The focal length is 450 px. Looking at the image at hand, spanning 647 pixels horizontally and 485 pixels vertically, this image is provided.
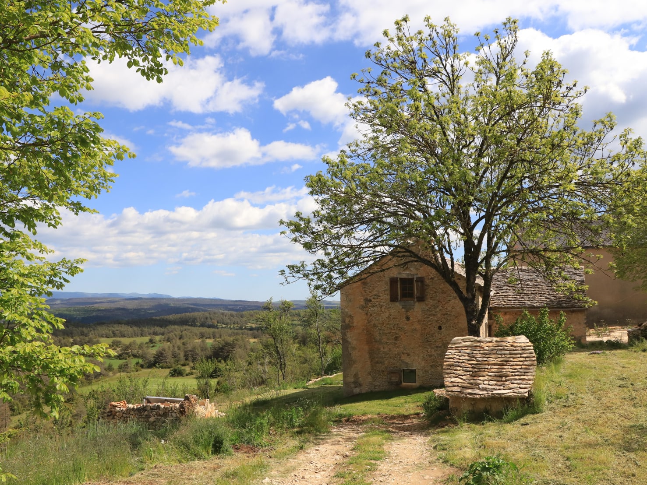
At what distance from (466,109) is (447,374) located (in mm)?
8906

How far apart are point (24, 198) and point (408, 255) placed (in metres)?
12.8

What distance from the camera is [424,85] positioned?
16.4 metres

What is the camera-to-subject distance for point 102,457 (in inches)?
384

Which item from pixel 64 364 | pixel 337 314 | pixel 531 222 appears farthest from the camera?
pixel 337 314

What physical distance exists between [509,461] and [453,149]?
384 inches

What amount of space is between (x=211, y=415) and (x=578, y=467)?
13231 mm

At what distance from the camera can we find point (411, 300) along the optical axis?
2083 cm

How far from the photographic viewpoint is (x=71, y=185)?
703cm

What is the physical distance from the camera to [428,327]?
20591 mm

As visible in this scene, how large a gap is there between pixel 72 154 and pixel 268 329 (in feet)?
142

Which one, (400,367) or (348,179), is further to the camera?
(400,367)

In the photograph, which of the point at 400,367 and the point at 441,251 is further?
the point at 400,367

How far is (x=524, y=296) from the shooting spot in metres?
25.1

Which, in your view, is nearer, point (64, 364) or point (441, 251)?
point (64, 364)

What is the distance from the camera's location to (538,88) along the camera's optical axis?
14454mm

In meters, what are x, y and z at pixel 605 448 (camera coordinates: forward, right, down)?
(8.20, 5.13, 3.76)

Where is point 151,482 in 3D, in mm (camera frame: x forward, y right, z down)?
(8604, -3339, 4657)

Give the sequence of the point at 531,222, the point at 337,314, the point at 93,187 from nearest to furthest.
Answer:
the point at 93,187
the point at 531,222
the point at 337,314

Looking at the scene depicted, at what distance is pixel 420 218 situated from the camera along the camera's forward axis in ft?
51.0

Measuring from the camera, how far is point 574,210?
13.9 meters

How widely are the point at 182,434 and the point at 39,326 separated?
20.5ft

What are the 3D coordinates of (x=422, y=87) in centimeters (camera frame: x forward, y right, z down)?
(1623, 353, -556)
